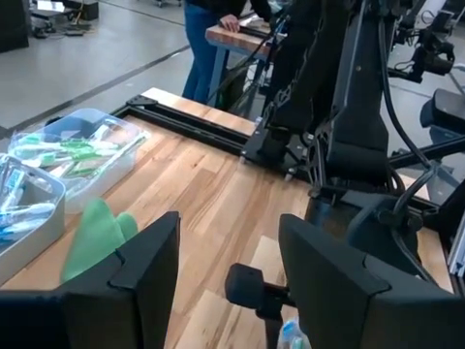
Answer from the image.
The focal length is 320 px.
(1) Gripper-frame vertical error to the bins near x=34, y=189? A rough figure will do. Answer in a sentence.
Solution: In the gripper's own frame, the vertical correction needed to align with the bins near x=34, y=189 is 5 inches down.
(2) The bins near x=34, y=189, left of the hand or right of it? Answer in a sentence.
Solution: The bins near x=34, y=189 lie to the gripper's left.
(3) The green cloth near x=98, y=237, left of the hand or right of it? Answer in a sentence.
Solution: The green cloth near x=98, y=237 lies to the gripper's left.
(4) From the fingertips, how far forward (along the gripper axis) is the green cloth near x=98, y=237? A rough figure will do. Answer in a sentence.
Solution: Depth-wise, along the approach, the green cloth near x=98, y=237 lies in front of the fingers by 12 inches.
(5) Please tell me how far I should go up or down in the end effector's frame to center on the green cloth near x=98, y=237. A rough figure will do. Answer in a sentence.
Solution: The tool-frame vertical offset from the gripper line to the green cloth near x=98, y=237 comes out to 7 inches down.
